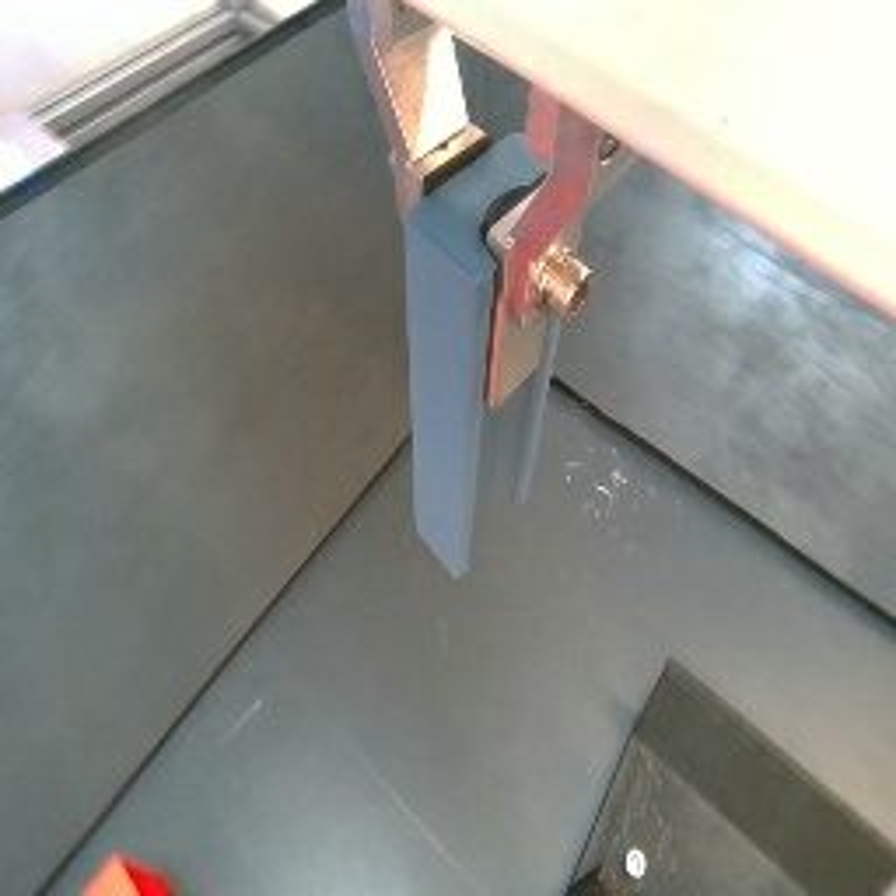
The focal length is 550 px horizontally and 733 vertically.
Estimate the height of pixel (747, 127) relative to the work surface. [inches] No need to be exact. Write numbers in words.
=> Twelve inches
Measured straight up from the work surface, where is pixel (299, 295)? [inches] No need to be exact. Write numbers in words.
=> Four inches
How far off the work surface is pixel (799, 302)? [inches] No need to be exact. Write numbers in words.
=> Three inches
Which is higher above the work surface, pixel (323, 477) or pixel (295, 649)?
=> Pixel (323, 477)
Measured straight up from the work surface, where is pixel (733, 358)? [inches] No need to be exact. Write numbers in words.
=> Two inches
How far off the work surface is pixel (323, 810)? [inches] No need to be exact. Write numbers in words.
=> Zero inches
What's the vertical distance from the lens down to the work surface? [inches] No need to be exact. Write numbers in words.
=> Thirteen inches
